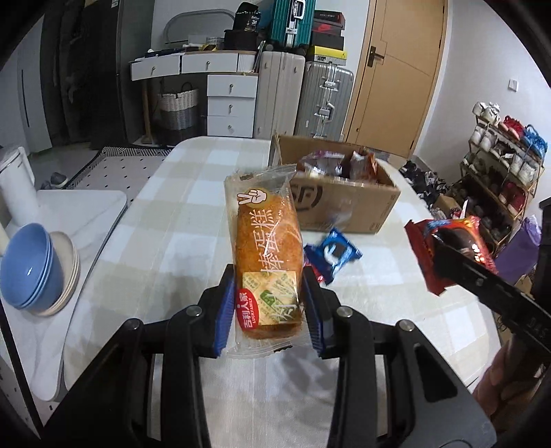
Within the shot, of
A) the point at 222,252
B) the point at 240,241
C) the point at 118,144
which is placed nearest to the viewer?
the point at 240,241

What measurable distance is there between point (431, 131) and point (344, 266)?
10.468 feet

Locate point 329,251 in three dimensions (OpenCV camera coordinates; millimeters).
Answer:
(94, 57, 333)

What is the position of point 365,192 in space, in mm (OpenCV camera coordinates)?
(165, -44, 344)

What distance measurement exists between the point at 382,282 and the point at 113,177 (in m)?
2.018

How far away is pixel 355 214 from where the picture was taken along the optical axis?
37.7 cm

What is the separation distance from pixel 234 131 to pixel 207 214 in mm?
1757

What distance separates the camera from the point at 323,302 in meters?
0.087

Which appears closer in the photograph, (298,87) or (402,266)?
(402,266)

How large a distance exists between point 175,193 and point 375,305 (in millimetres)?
457

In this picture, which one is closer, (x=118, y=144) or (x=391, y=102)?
(x=118, y=144)

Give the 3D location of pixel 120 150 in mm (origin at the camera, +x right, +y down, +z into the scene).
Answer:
(-1611, -706, 1755)

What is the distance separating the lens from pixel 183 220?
1.264ft

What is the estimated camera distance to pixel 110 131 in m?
1.541

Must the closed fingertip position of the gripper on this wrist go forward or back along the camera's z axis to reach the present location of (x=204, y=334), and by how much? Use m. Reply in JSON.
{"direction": "back", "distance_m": 0.063}

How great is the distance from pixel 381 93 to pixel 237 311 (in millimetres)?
2859

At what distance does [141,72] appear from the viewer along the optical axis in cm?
127.3

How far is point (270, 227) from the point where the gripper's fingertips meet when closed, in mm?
28

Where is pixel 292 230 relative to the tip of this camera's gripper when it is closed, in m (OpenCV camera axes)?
(0.014, -0.027, 0.004)

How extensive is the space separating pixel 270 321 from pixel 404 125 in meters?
3.168

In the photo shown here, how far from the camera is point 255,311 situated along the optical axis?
0.348ft

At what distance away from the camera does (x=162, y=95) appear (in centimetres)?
155.7

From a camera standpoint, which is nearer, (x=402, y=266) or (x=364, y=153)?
(x=402, y=266)

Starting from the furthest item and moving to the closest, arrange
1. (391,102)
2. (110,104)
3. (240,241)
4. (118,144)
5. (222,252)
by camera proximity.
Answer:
(391,102) > (118,144) > (110,104) > (222,252) > (240,241)

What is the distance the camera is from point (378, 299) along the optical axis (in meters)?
0.303

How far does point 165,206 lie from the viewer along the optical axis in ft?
1.338

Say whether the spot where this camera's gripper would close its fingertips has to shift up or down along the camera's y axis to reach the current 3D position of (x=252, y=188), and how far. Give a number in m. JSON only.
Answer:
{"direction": "up", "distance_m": 0.055}
